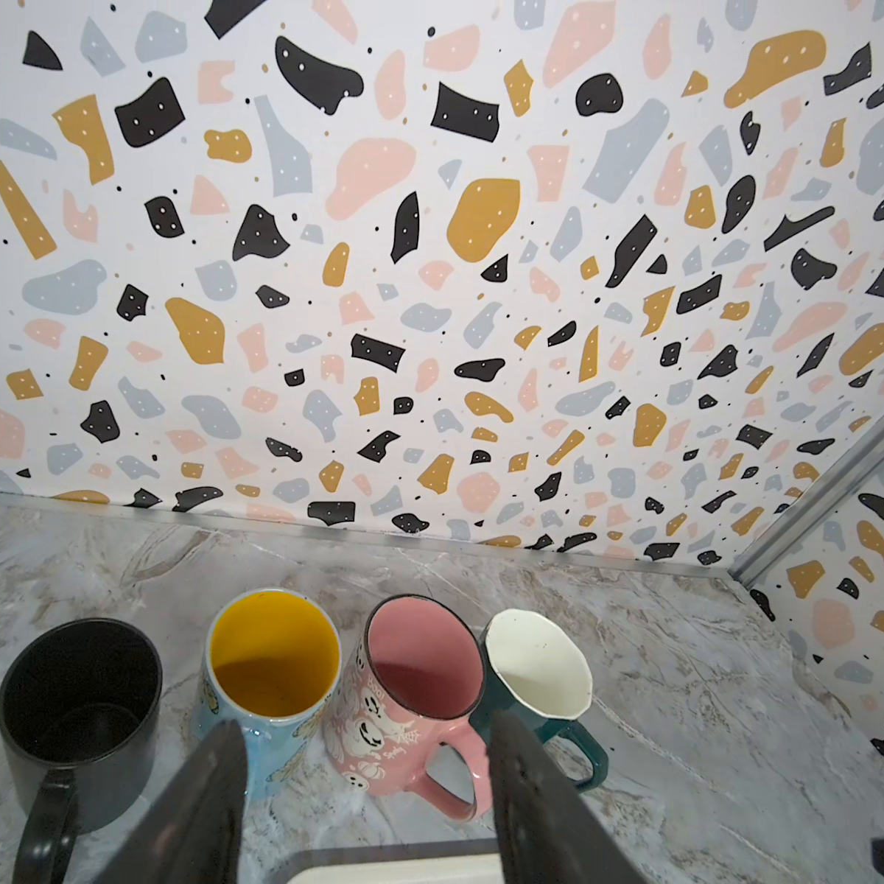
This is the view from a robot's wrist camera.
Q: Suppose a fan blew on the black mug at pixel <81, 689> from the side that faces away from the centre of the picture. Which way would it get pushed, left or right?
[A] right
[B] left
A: A
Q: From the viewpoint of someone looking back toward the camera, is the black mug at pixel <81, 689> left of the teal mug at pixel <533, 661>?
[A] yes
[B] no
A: B
